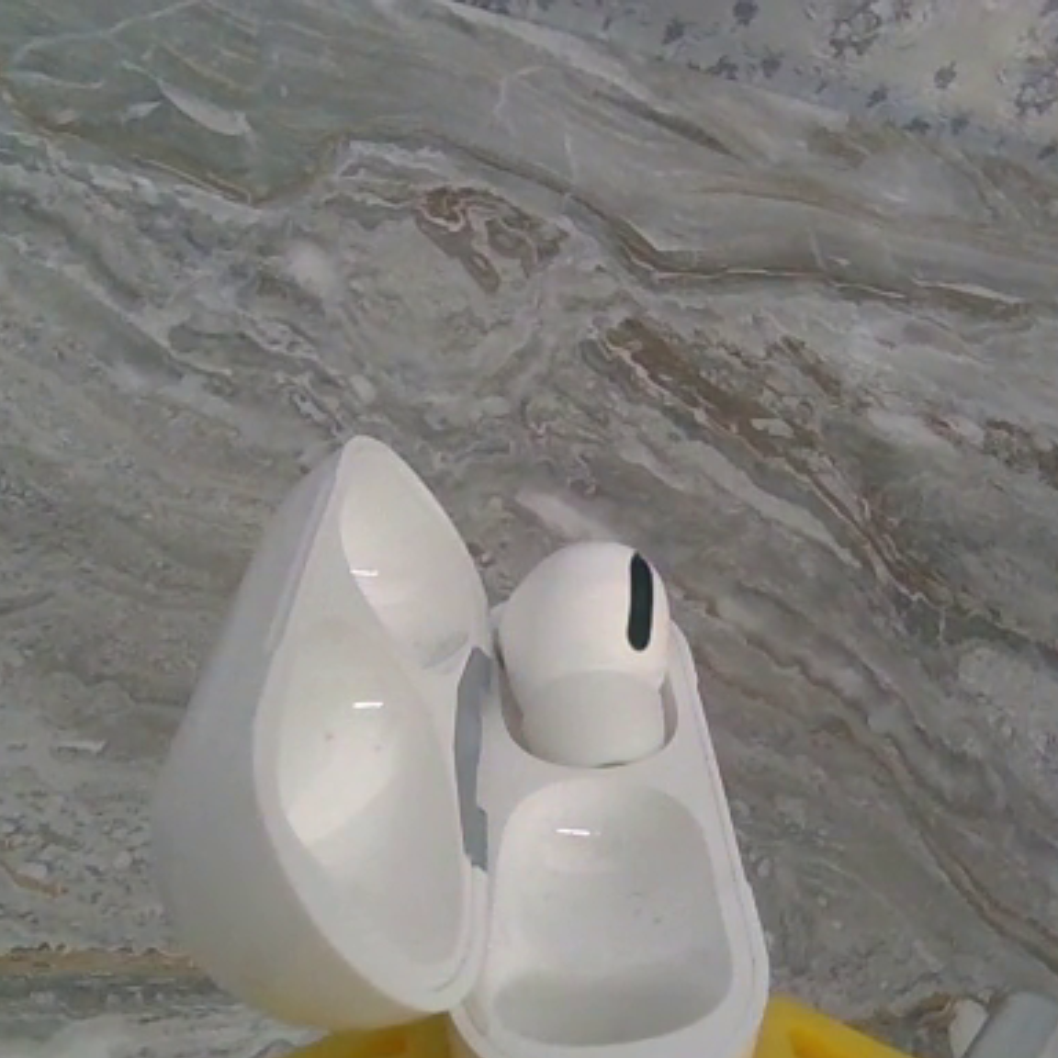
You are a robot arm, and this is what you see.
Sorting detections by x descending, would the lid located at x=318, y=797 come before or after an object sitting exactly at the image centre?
after
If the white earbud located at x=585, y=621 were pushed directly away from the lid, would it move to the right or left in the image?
right
